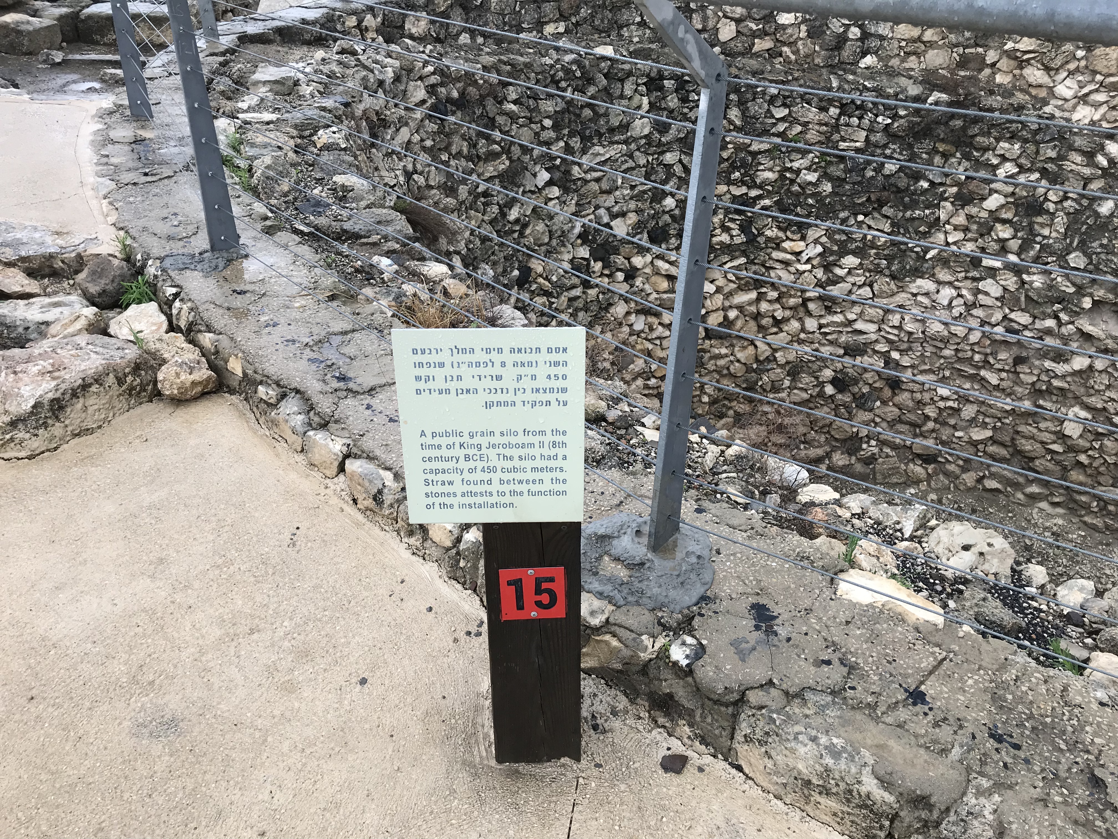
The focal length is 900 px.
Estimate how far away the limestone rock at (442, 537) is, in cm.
194.0
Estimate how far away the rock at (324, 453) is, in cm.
214.0
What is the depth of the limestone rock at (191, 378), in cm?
247.7
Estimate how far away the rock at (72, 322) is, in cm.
252.2
